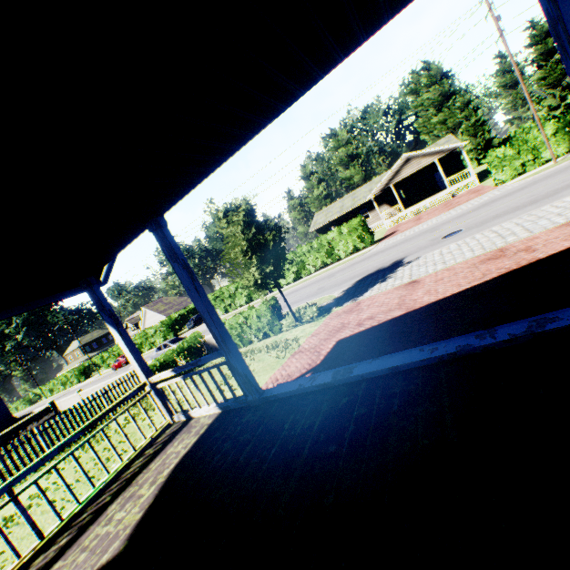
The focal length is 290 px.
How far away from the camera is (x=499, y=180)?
22681 mm

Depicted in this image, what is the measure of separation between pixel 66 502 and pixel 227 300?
31.0m

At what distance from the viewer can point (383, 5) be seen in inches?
99.3

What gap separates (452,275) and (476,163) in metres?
63.1

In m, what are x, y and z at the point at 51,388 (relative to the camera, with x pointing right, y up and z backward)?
(-53.95, -23.92, -67.02)

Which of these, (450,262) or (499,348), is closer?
(499,348)

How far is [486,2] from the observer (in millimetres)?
18269

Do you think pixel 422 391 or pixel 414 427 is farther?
pixel 422 391

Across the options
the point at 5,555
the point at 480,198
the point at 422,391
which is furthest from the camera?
the point at 480,198

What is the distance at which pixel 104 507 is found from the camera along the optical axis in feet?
14.2

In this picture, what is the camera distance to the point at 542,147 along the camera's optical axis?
69.6ft

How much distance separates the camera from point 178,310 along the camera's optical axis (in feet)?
198

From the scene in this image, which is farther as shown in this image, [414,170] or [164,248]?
[414,170]

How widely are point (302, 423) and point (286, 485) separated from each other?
0.90 metres

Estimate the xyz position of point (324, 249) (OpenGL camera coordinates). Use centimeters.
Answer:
(405, 357, -2997)

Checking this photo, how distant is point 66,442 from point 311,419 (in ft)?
13.5

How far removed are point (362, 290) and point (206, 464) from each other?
1162 centimetres

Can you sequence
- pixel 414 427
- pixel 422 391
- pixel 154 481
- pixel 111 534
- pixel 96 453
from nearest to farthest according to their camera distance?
pixel 414 427
pixel 422 391
pixel 111 534
pixel 154 481
pixel 96 453

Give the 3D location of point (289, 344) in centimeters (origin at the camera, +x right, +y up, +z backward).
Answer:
(15, -231, -1125)

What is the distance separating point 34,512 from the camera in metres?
6.45

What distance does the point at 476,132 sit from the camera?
5385 cm

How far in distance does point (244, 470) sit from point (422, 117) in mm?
89707

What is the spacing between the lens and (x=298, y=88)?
3114 millimetres
